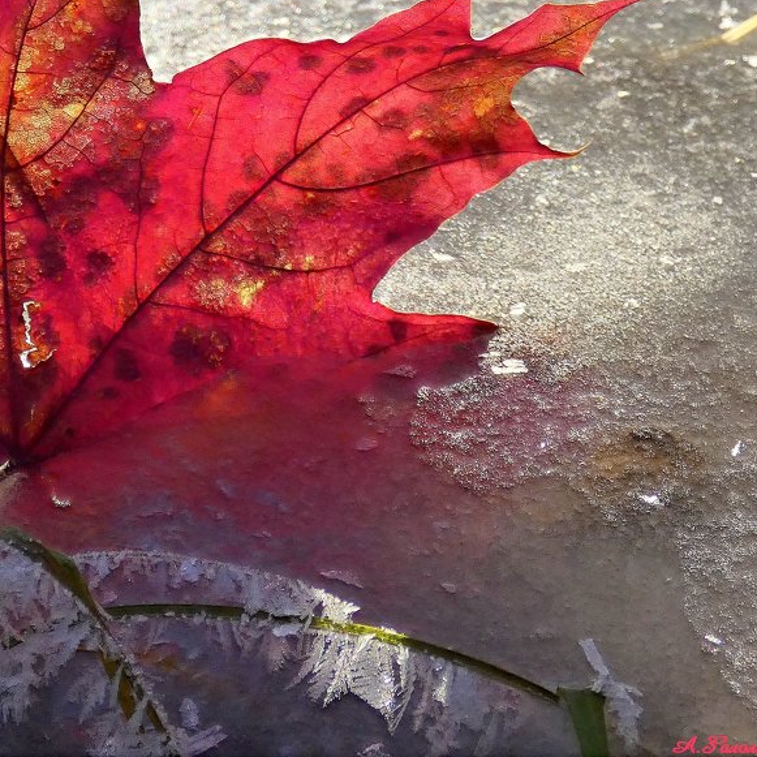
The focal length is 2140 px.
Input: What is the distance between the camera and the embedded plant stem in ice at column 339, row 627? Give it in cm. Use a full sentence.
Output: The range from the camera to the embedded plant stem in ice at column 339, row 627 is 24.3 cm.
